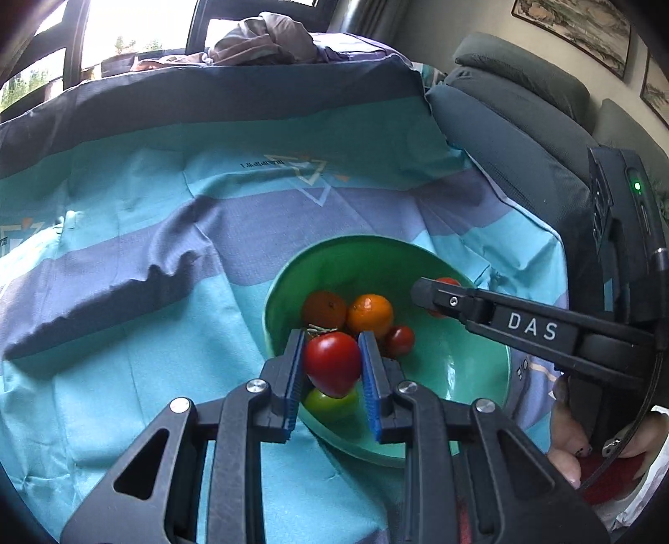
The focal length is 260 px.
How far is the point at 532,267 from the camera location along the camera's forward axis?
42.7cm

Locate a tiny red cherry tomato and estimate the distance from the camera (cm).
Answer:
(399, 339), 22.8 cm

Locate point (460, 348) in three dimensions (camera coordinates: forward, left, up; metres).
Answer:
(0.231, -0.127, -0.075)

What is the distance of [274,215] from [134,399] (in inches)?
11.35

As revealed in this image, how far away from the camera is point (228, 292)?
213 millimetres

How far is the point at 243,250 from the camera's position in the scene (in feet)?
0.950

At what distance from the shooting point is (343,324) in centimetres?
23.2

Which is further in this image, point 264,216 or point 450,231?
point 450,231

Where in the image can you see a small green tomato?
(330, 402)

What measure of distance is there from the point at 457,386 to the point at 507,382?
0.204ft

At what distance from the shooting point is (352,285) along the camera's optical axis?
0.870 feet

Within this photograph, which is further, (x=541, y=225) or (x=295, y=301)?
(x=541, y=225)

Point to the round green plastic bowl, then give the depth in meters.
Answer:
(481, 377), 0.192 meters

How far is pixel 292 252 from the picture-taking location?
1.008ft

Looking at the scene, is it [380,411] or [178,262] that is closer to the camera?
[380,411]

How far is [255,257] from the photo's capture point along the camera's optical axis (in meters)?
0.287

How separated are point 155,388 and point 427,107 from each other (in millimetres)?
758

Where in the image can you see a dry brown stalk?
(317, 330)

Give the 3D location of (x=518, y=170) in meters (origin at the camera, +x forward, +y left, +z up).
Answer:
(0.523, -0.494, 0.278)

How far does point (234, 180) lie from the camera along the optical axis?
0.365 m

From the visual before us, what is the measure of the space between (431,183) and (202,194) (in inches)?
19.81
